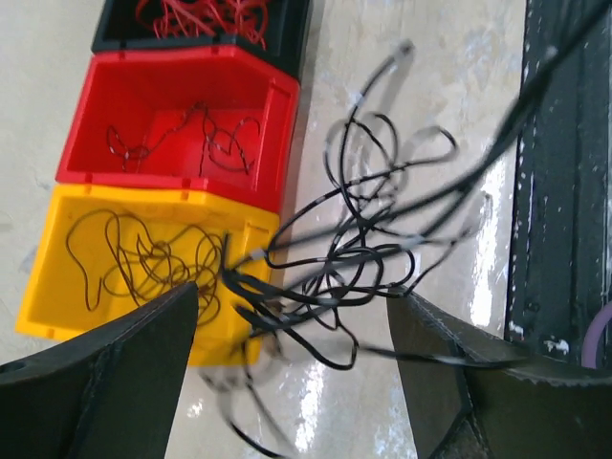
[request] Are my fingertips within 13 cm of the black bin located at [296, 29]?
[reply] nope
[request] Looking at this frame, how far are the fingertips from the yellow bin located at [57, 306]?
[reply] 24.8 cm
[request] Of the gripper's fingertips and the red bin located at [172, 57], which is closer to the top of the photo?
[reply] the red bin located at [172, 57]
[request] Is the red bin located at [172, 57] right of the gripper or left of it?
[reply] left
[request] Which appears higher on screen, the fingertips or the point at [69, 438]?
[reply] the fingertips
